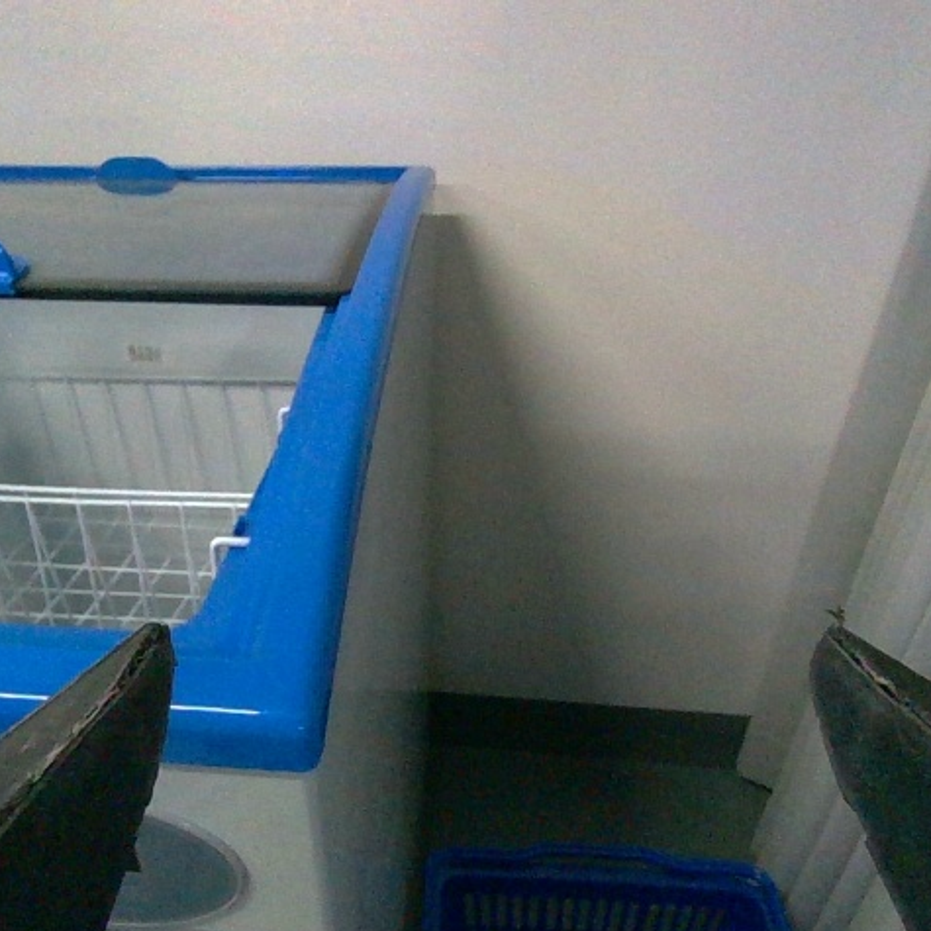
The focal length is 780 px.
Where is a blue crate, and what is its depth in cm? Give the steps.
Location: (545, 892)
Edges: (426, 892), (777, 892)
Size in the image = 777 - 426 = 351 px
True size ≈ 35.0 cm
Distance = focal length × true size / size in the image = 780 × 35.0 / 351 = 77.8 cm
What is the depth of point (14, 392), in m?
0.83
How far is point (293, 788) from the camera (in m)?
0.26
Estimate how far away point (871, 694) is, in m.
0.09
